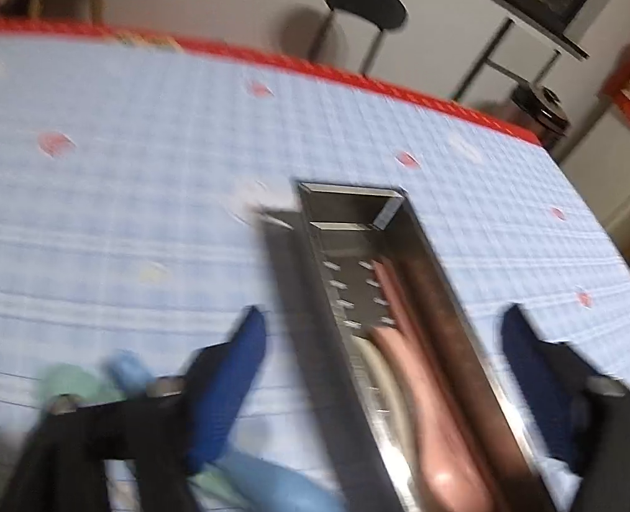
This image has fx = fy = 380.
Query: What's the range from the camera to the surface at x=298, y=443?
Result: 197 mm.
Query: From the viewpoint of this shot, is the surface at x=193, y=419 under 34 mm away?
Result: No.
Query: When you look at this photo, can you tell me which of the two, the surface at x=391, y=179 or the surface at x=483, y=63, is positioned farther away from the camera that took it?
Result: The surface at x=483, y=63.
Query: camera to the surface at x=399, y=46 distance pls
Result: 1182 mm.
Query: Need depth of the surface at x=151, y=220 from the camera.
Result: 248 mm.
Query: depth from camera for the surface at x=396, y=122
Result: 451 mm.
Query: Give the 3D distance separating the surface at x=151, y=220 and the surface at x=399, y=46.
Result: 1241 mm.
